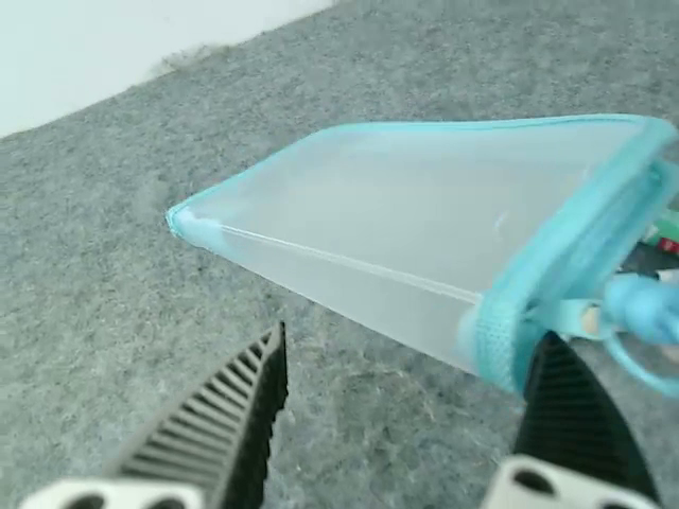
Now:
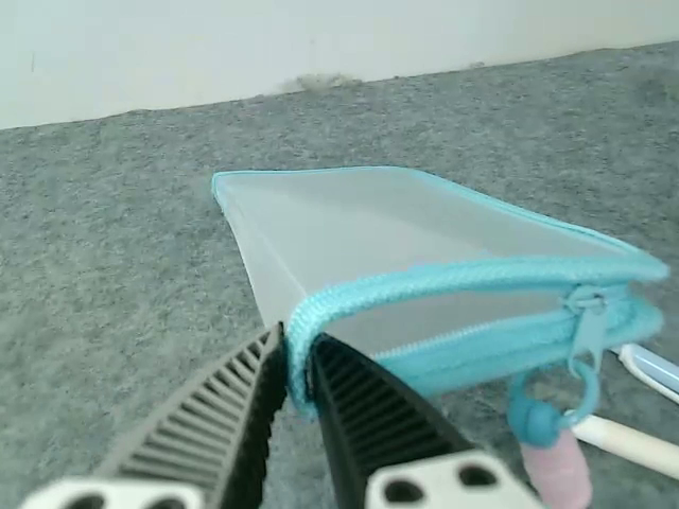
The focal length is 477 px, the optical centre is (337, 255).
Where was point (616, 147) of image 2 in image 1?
[479, 56]
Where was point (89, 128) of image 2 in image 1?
out of view
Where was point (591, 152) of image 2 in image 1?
[456, 66]
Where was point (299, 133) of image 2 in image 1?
[179, 117]
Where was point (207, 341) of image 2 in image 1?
[136, 351]
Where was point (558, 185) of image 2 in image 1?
[431, 108]
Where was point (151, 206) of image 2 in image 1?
[49, 233]
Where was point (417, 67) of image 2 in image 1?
[281, 17]
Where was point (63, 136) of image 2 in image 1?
out of view
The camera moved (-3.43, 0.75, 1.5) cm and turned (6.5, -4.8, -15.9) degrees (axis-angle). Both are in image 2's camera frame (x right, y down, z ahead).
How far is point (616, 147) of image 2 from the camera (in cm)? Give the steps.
In image 1: (479, 56)
Lens distortion: small
Corrected for the turn = (479, 56) rotated by (-6.5, 4.8, 15.9) degrees = (560, 162)
Shift in x = 560 − 616 = -56 px
Pixels from centre = 560 − 337 = 223 px
Depth = (focal length × move right − pixels from centre × move ahead) / shift = (477 × (-3.43) − 223 × 1.5) / (-56) = (-1636.11 − 334.5) / (-56) = -1970.61 / (-56) = 35.2 cm
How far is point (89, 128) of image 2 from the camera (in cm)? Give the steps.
In image 1: out of view, so can't triangulate
Depth by eye ≈ 42.0 cm
